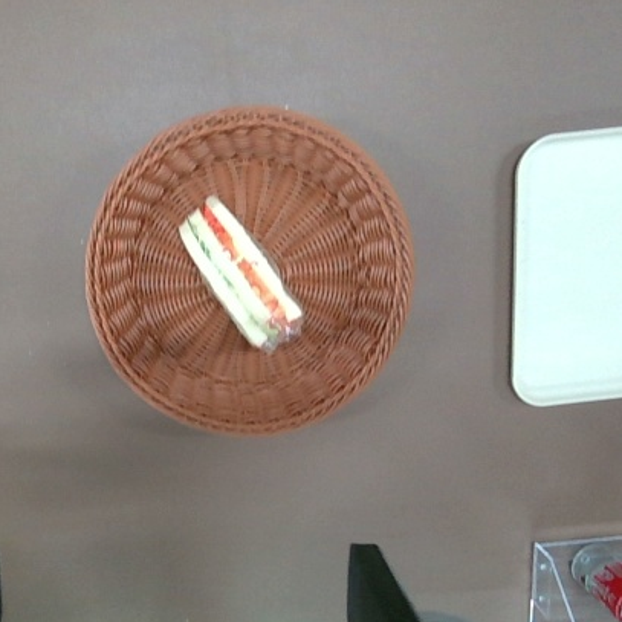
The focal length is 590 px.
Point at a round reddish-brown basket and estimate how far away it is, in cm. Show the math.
Position in the image: (142, 324)
Edge pixels: (86, 271), (413, 271)
Size in the image = 413 - 86 = 327 px
Real size ≈ 29.1 cm
Depth = focal length × real size / size in the image = 590 × 29.1 / 327 = 52.5 cm
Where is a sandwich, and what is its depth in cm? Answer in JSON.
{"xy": [242, 274], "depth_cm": 49.0}
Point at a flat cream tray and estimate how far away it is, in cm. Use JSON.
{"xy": [616, 263], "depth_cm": 58.0}
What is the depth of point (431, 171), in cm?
55.9
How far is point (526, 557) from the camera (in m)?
0.667
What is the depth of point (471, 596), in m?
0.681
